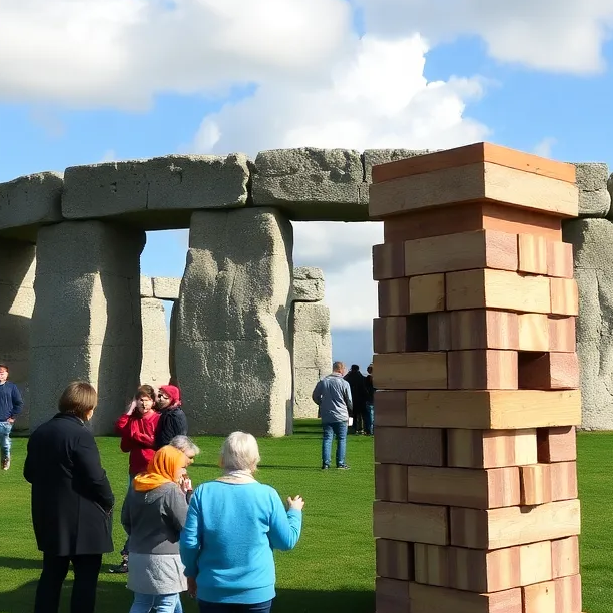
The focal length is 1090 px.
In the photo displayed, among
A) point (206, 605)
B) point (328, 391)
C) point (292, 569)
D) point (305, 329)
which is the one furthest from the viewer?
point (305, 329)

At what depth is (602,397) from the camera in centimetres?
1834

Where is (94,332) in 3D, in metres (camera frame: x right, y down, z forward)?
(-3.53, 0.42, 18.48)

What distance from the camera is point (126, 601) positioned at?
7434mm

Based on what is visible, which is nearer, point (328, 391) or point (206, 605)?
point (206, 605)

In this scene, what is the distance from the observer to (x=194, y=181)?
1782 cm

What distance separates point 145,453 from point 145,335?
19.8 m

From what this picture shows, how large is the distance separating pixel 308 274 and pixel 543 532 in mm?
23068

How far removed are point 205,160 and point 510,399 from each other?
12252mm

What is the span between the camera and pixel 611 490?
11.5 m

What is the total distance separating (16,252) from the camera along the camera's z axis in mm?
21571

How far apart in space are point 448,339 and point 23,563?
4.03 meters

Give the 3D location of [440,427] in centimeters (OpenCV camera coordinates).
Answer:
(77, 70, 631)

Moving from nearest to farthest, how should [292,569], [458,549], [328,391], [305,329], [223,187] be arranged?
1. [458,549]
2. [292,569]
3. [328,391]
4. [223,187]
5. [305,329]

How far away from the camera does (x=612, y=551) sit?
27.2 feet

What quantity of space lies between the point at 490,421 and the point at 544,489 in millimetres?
745

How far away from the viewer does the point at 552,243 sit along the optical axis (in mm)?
6577

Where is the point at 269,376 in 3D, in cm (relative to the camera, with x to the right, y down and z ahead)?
(-57, 110, 1747)

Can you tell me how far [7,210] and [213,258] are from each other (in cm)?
411

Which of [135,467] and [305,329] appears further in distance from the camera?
[305,329]

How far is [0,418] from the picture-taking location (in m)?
13.8

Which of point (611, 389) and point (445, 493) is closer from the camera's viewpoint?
point (445, 493)

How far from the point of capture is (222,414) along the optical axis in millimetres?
17683
